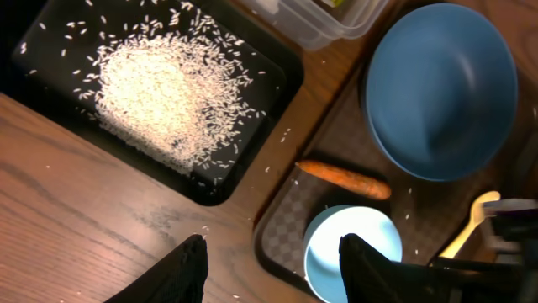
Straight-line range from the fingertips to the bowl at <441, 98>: 15 in.
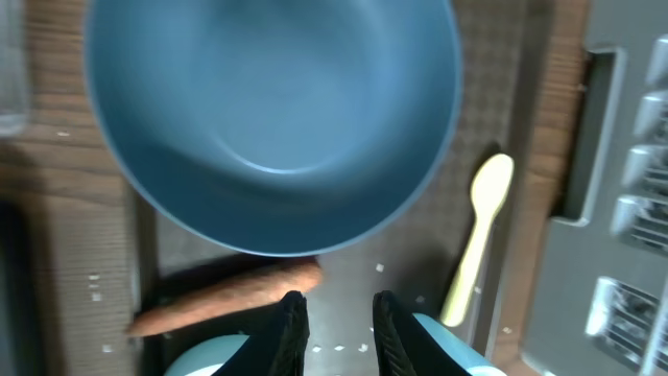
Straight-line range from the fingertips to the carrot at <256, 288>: 6 in.
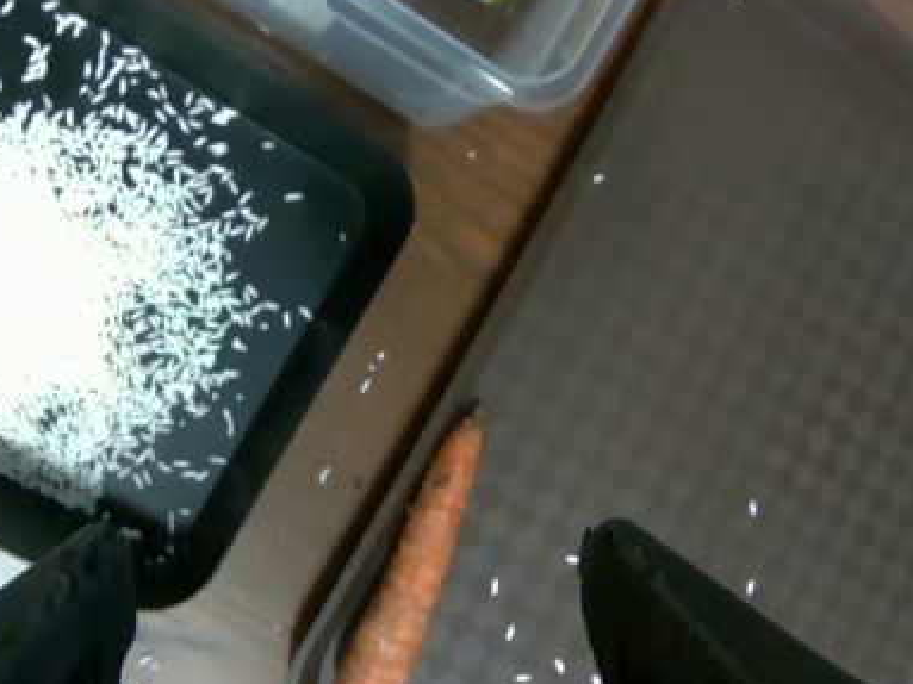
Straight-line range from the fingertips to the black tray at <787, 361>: 13 in.
